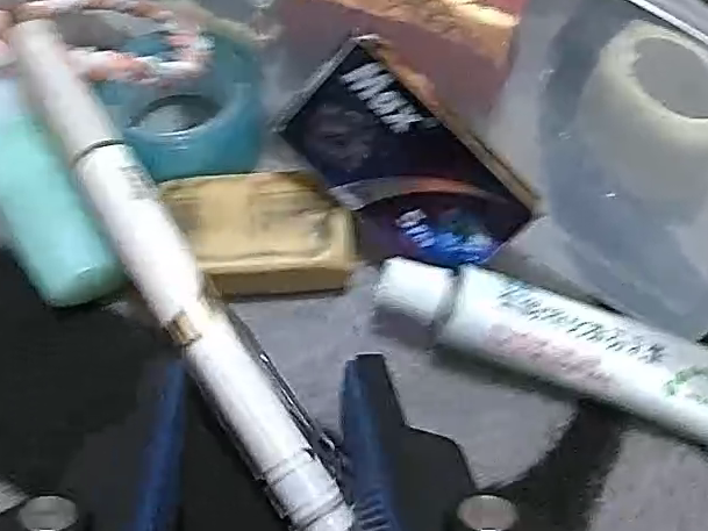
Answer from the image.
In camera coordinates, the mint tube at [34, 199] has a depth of 5.5 inches.
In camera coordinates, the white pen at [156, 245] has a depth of 4.9 inches.
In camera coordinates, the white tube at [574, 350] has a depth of 4.7 inches.
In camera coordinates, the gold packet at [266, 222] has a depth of 5.5 inches.
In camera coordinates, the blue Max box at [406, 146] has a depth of 5.1 inches.
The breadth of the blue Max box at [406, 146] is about 1.0 inches.
